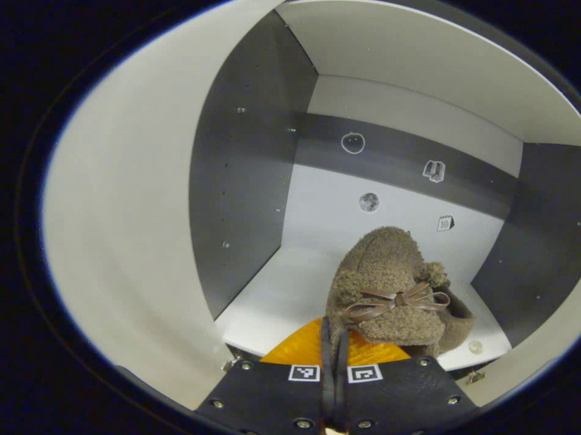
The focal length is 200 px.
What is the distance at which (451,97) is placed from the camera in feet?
0.680

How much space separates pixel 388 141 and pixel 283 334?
0.442 m

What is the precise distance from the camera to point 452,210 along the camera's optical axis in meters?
0.324

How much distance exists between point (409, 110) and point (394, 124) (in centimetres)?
5.4

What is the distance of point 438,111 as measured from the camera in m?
0.261

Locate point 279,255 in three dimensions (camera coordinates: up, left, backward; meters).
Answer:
(-0.100, 0.027, -0.444)

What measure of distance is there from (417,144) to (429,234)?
233mm

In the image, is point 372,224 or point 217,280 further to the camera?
point 372,224

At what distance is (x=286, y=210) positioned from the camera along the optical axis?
449 millimetres

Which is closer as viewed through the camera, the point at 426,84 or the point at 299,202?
the point at 426,84

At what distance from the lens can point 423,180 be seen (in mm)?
330

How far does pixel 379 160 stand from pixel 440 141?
0.487ft

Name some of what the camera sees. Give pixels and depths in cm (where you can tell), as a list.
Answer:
- shoe cabinet (254, 180)
- white shelf (278, 296): 33.2 cm

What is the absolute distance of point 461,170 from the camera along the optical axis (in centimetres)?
28.8

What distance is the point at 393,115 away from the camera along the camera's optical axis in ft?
1.000

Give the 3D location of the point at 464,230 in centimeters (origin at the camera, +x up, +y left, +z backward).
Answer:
(-3.5, -40.4, -32.5)

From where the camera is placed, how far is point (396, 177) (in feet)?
1.142

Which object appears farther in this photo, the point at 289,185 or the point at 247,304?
the point at 289,185
